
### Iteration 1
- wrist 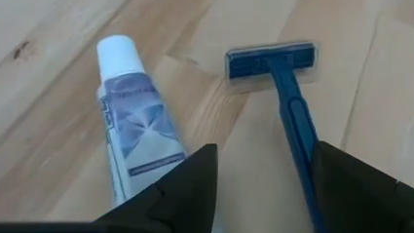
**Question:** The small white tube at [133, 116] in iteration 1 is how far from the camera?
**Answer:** 114 mm or so.


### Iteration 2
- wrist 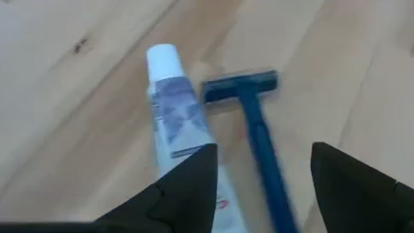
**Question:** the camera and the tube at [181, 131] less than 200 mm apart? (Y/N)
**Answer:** Y

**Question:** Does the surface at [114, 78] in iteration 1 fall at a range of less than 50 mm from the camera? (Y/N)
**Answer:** N

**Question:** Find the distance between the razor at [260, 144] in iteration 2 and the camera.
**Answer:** 153 mm, roughly.

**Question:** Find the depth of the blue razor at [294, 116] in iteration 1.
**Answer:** The depth is 115 mm.

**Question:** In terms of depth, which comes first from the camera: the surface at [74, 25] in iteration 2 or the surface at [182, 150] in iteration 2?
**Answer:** The surface at [182, 150] in iteration 2 is nearer the lens.

